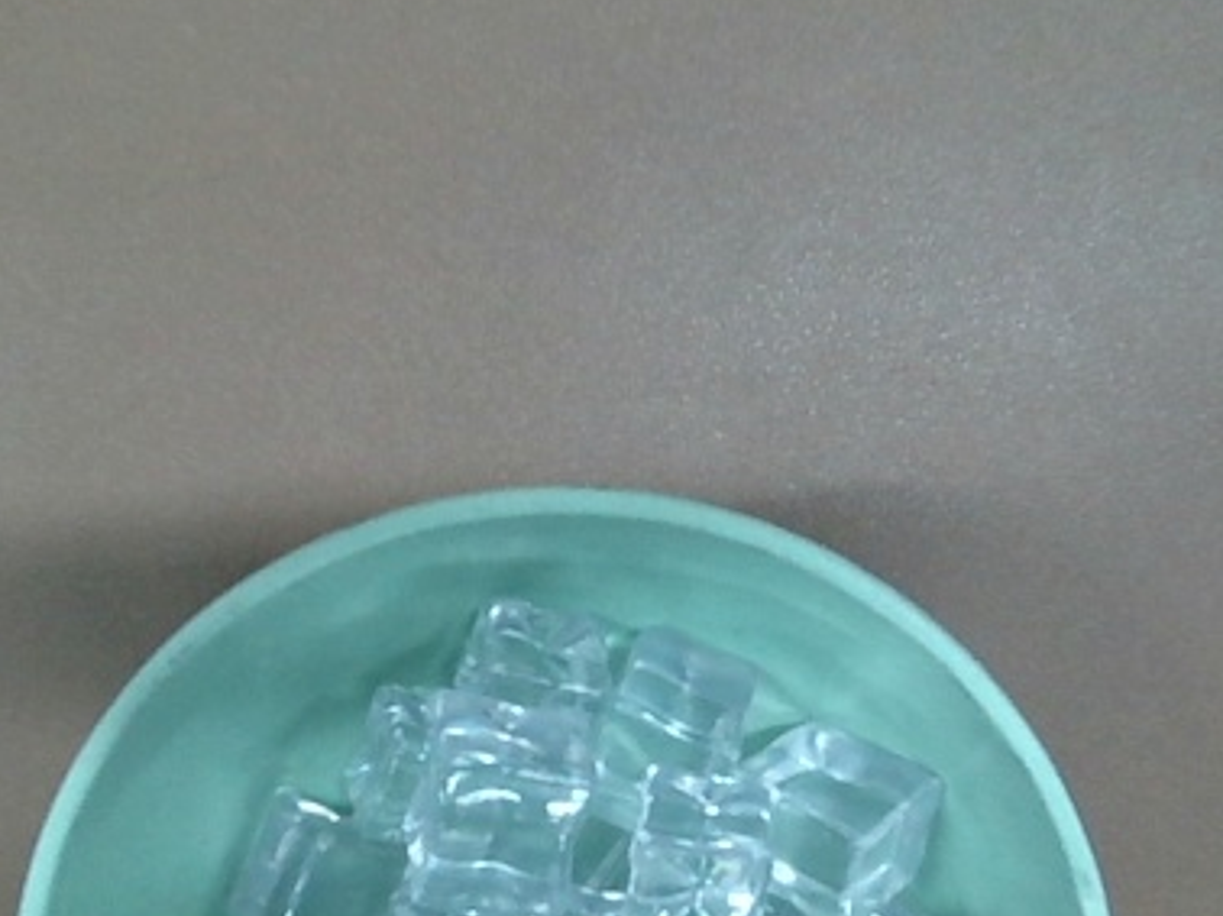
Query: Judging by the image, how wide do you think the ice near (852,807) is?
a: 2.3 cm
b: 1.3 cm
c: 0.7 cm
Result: a: 2.3 cm
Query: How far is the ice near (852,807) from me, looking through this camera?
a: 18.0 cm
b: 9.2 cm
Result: a: 18.0 cm
